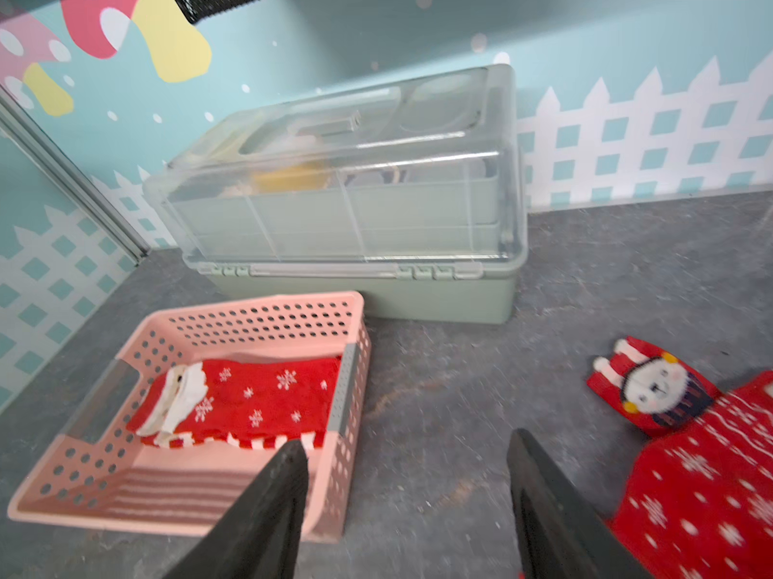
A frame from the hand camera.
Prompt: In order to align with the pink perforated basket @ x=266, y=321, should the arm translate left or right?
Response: Left.

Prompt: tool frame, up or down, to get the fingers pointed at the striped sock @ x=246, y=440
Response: Down.

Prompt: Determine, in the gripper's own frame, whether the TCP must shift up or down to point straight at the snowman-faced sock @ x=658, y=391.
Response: Down.

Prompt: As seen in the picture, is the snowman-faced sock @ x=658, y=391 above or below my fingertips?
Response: Above.

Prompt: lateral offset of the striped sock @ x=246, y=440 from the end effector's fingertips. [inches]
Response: 6.7 in left.

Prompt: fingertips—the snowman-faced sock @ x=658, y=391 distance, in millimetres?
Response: 311 mm.

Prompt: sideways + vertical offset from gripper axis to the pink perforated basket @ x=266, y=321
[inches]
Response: 6.9 in left / 5.5 in down.

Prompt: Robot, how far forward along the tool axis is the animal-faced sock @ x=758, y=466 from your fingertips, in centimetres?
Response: 9.4 cm.

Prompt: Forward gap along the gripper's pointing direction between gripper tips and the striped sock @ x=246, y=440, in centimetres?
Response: 17.8 cm.

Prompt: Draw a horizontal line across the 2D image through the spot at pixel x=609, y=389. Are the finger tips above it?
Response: No.

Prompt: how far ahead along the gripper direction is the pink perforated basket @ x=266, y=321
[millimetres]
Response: 285 mm.

